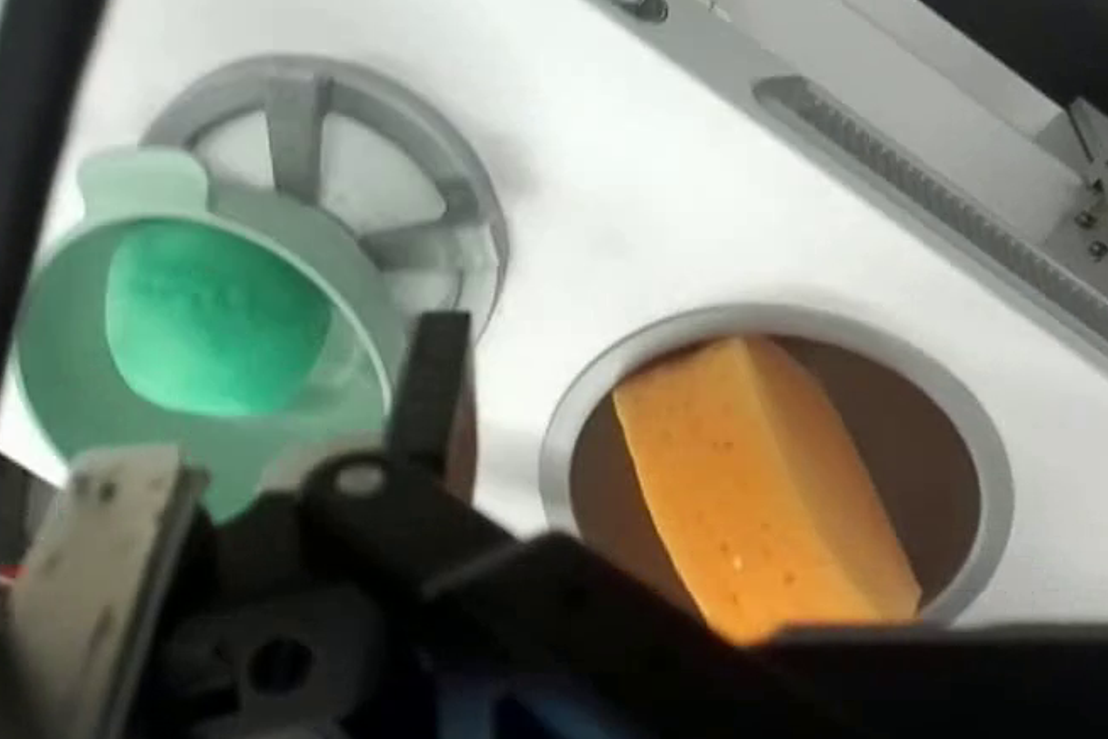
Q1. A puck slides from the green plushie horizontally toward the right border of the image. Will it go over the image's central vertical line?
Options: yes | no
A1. yes

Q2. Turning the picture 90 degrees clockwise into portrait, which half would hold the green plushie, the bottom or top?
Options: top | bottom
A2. top

